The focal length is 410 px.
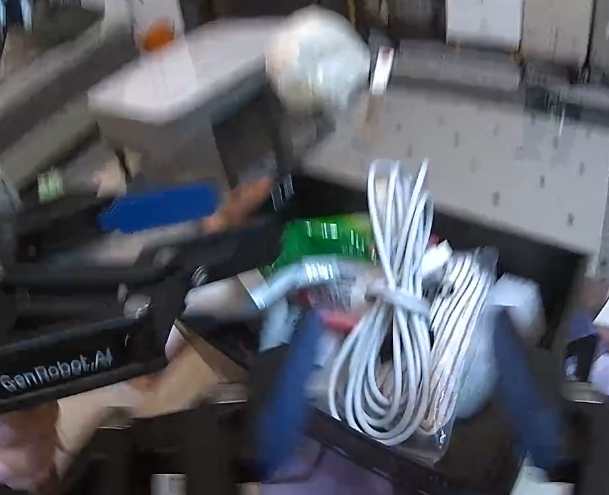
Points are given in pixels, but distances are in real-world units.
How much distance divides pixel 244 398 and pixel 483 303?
0.406 ft

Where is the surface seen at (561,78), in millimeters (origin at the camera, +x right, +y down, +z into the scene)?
(1007, -686, 1284)

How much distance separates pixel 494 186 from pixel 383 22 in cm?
133.5

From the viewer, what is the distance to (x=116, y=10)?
2756 millimetres

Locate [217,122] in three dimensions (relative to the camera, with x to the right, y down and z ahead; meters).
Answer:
(-0.207, -0.276, 0.879)

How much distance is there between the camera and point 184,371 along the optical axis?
236mm

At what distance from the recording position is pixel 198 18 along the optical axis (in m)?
2.491

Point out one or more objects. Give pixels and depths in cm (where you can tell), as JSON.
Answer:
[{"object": "green packet", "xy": [326, 238], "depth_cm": 18.4}, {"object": "bin", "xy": [557, 274], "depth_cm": 15.7}, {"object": "cable", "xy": [406, 320]}]

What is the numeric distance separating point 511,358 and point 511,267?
0.099 meters

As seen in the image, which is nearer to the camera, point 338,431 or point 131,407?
point 338,431

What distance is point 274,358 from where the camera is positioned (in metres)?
0.097

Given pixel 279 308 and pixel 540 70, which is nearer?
pixel 279 308

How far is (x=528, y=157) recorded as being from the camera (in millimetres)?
961

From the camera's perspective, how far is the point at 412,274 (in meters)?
0.146

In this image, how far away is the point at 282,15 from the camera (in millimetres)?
1947

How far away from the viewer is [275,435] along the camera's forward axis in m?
0.078

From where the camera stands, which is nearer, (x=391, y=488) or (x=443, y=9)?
(x=391, y=488)

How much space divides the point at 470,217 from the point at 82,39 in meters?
1.867
